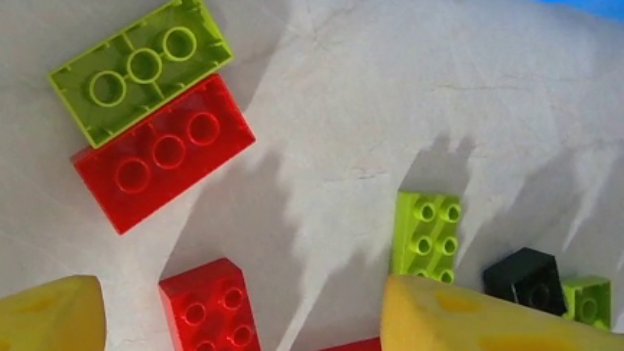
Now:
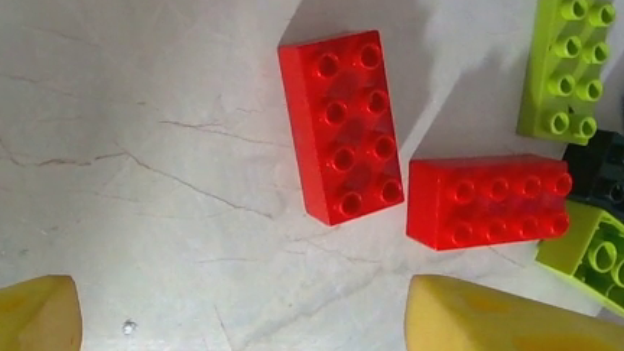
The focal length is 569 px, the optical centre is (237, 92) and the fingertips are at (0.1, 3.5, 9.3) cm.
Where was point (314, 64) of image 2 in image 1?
[183, 312]
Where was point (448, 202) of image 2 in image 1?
out of view
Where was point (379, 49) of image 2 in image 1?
[241, 291]
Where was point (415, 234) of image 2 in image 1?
out of view
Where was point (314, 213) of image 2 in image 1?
out of view
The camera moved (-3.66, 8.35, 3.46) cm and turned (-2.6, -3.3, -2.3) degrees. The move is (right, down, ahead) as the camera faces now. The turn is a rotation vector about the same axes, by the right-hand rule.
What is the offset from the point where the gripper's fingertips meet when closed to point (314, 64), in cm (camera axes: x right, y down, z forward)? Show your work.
Match in image 1: (183, 312)
Lens distortion: small
With the camera's turn undone = (183, 312) rotated by (2.6, 3.3, 2.3) degrees = (208, 280)
Shift in y = 280 - 64 = 216 px
Pixels from centre = 280 - 92 = 188 px
Depth = (focal length × move down - pixels from centre × move ahead) / shift = (569 × 8.35 - 188 × 3.46) / 216 = (4751.15 - 650.48) / 216 = 4100.67 / 216 = 19.0 cm
Right of the camera = (x - centre x) × depth / focal length = (314 - 237) × 19.0 / 569 = 2.6 cm
Down from the camera = (y - centre y) × depth / focal length = (64 - 92) × 19.0 / 569 = -0.9 cm
Offset = (right, down, depth) - fingertips = (2.6, -0.9, 19.0) - (0.1, 3.5, 9.3) = (2.5, -4.4, 9.7) cm
If I closed now, would that point be between the fingertips? no
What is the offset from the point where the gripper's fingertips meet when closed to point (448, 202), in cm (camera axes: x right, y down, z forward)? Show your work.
Match in image 1: out of view, so can't triangulate
Depth ≈ 21.1 cm
Right of the camera = (x - centre x) × depth / focal length = (448 - 237) × 21.1 / 569 = 7.8 cm
Down from the camera = (y - centre y) × depth / focal length = (202 - 92) × 21.1 / 569 = 4.1 cm
Offset = (right, down, depth) - fingertips = (7.8, 4.1, 21.1) - (0.1, 3.5, 9.3) = (7.7, 0.6, 11.8) cm
If I closed now, would that point be between the fingertips? no
